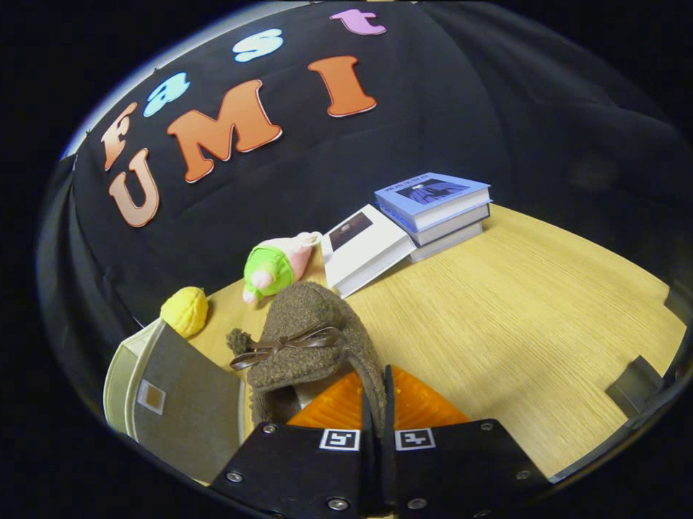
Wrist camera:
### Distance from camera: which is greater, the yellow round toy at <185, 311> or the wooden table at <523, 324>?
the yellow round toy

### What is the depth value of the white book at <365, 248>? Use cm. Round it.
43 centimetres

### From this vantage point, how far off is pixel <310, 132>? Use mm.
641 millimetres

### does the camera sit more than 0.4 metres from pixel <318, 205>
yes

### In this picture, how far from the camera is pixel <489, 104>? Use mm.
550 millimetres

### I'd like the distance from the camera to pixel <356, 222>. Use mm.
560 millimetres

